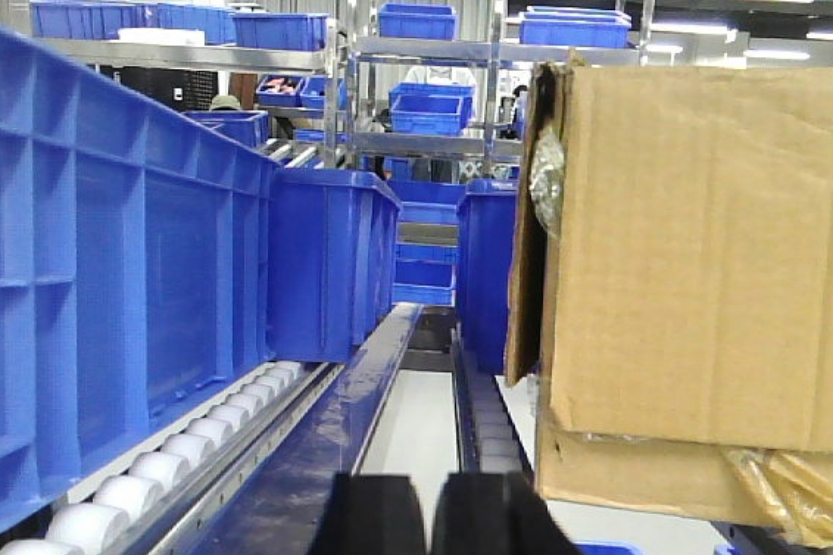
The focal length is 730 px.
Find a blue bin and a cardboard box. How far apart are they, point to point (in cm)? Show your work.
Blue bin: at (90, 278), depth ≈ 32.0 cm
Cardboard box: at (708, 249), depth ≈ 30.3 cm
Offset in the image plane ≈ 26.3 cm
Depth offset = 32.0 - 30.3 = 1.7 cm
Distance = √(offset in the image plane² + depth offset²) = √(26.3² + 1.7²) = 26.4 cm
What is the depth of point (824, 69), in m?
0.292
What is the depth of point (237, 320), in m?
0.536
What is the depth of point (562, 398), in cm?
31.3
